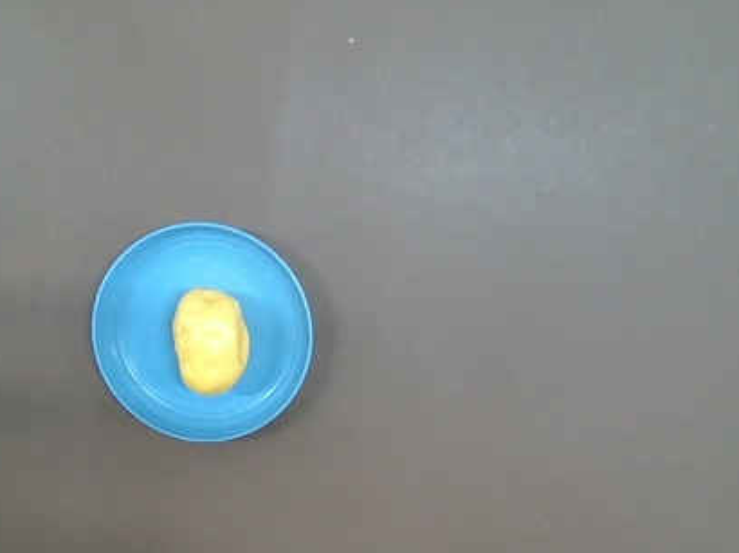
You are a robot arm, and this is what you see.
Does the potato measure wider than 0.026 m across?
Yes
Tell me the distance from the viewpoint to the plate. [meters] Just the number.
0.637
